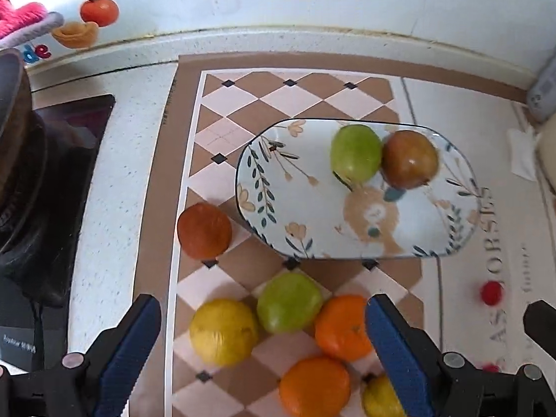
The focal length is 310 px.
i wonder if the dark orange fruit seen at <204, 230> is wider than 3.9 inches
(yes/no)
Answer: no
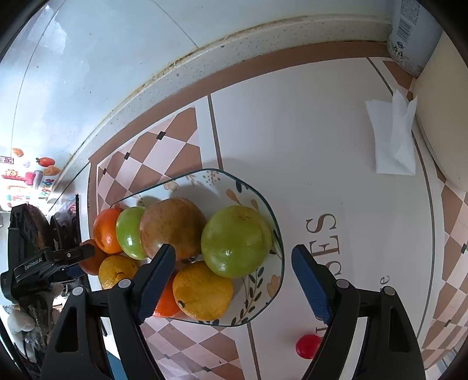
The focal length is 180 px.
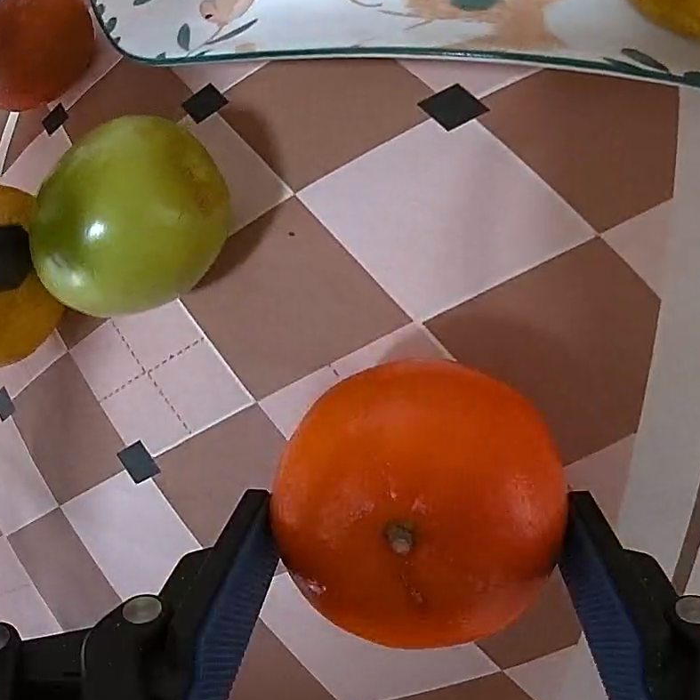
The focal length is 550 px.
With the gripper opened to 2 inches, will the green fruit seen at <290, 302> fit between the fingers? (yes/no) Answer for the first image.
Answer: no
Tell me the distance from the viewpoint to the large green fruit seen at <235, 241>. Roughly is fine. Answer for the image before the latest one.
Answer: 4 inches
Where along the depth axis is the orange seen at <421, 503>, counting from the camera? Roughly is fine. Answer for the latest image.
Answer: 3 inches
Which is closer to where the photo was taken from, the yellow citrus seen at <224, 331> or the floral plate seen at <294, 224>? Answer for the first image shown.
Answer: the yellow citrus
